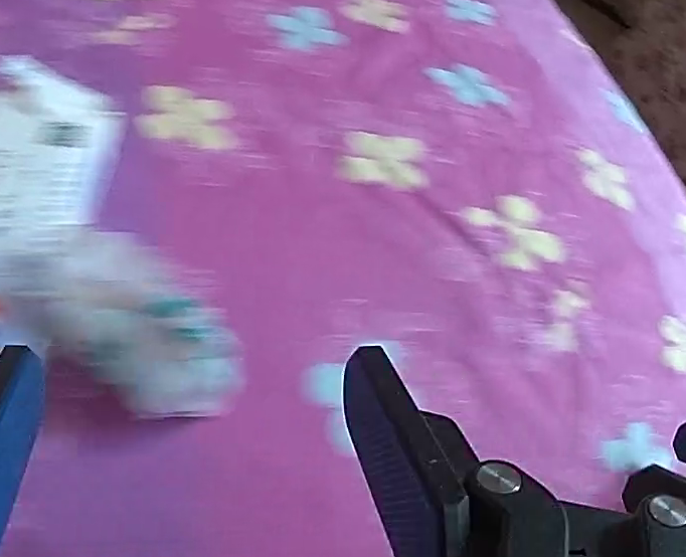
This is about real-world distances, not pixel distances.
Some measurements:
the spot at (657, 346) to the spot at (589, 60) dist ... 23.3 cm
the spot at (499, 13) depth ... 39.9 cm
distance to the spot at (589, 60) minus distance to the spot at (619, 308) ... 13.2 cm
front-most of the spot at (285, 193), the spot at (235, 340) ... The spot at (235, 340)
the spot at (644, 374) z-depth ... 26.5 cm
